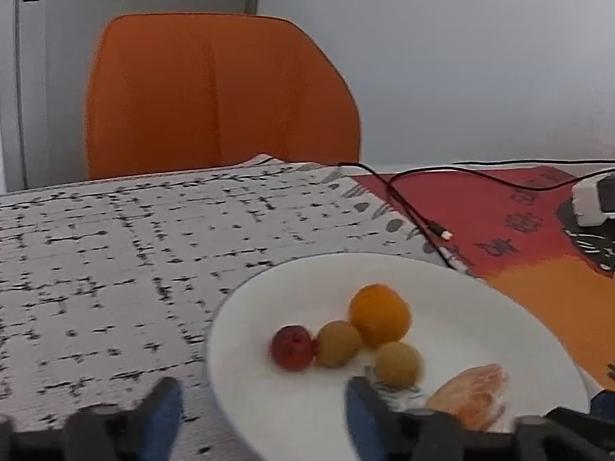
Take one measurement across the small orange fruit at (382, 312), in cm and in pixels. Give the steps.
Actual size ≈ 3.2 cm
Opposite edges: (357, 330), (402, 299)
Size in pixels = √((402 - 357)² + (330 - 299)²) = 55 px
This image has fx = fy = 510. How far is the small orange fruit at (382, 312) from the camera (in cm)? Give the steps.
Depth = focal length · actual size / size in pixels = 510 · 3.2 / 55 = 29.7 cm
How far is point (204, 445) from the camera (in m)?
0.24
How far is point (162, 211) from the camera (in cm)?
43.4
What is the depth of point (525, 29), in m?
0.79
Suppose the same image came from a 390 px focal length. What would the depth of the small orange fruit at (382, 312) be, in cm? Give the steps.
Depth = focal length · actual size / size in pixels = 390 · 3.2 / 55 = 22.7 cm
